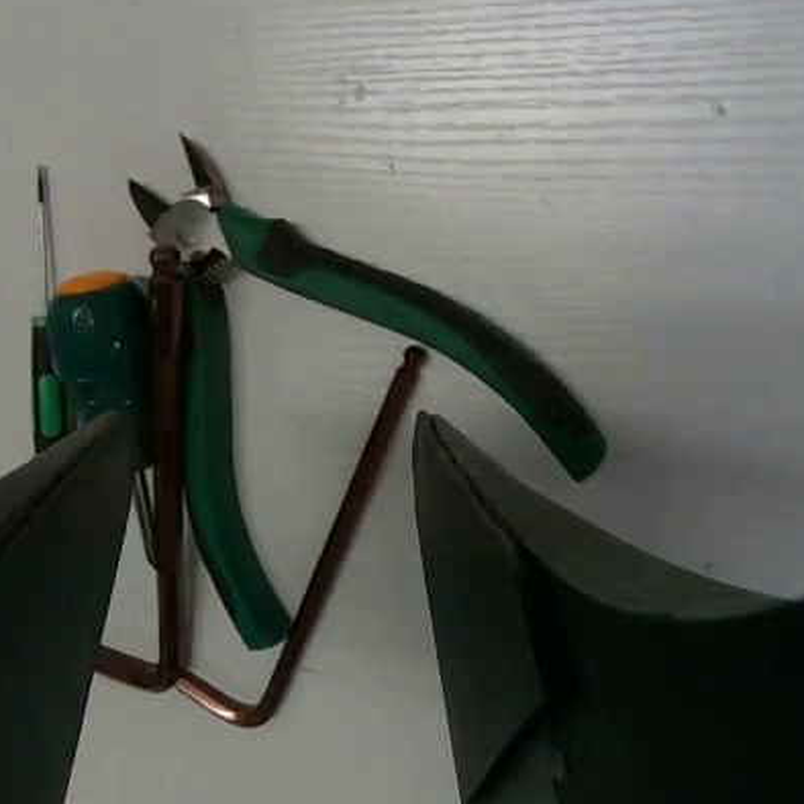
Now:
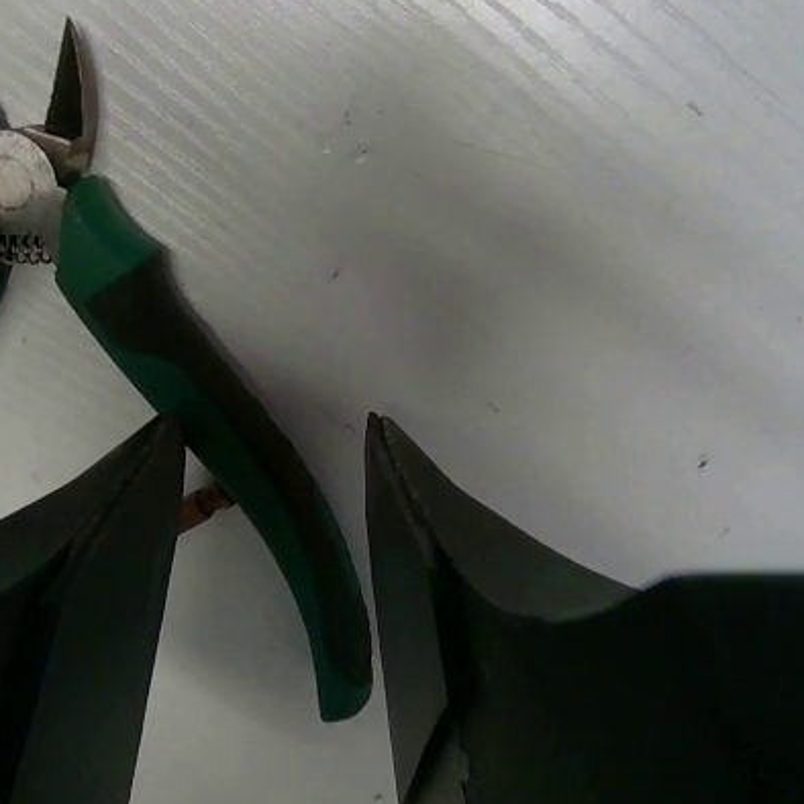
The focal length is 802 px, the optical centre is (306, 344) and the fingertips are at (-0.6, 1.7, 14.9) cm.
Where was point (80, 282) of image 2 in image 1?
[247, 257]
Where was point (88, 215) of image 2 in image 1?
[232, 218]
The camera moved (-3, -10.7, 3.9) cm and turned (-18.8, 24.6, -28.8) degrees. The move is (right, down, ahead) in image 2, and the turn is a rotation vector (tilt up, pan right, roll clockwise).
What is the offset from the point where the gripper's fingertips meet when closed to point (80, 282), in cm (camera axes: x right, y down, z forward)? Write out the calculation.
Match in image 1: (247, 257)
Lens distortion: small
With the camera's turn undone = (247, 257) rotated by (18.8, -24.6, 28.8) degrees = (-7, -175)
Shift in y = -175 - 282 = -457 px
Pixels from centre = -175 - 344 = -519 px
Depth = (focal length * move down - pixels from centre * move ahead) / shift = (802 * (-10.7) - (-519) * 3.9) / (-457) = (-8581.4 - (-2024.1)) / (-457) = -6557.3 / (-457) = 14.3 cm
Right of the camera = (x - centre x) * depth / focal length = (80 - 306) * 14.3 / 802 = -4.0 cm
Down from the camera = (y - centre y) * depth / focal length = (282 - 344) * 14.3 / 802 = -1.1 cm
Offset = (right, down, depth) - fingertips = (-4.0, -1.1, 14.3) - (-0.6, 1.7, 14.9) = (-3.4, -2.8, -0.6) cm
Between the fingers? no
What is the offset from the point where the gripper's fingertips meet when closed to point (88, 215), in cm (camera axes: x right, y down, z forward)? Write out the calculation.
Match in image 1: (232, 218)
Lens distortion: small
With the camera's turn undone = (232, 218) rotated by (18.8, -24.6, 28.8) degrees = (-3, -236)
Shift in y = -236 - 215 = -451 px
Pixels from centre = -236 - 344 = -580 px
Depth = (focal length * move down - pixels from centre * move ahead) / shift = (802 * (-10.7) - (-580) * 3.9) / (-451) = (-8581.4 - (-2262)) / (-451) = -6319.4 / (-451) = 14.0 cm
Right of the camera = (x - centre x) * depth / focal length = (88 - 306) * 14.0 / 802 = -3.8 cm
Down from the camera = (y - centre y) * depth / focal length = (215 - 344) * 14.0 / 802 = -2.3 cm
Offset = (right, down, depth) - fingertips = (-3.8, -2.3, 14.0) - (-0.6, 1.7, 14.9) = (-3.2, -4.0, -0.9) cm
Between the fingers? no
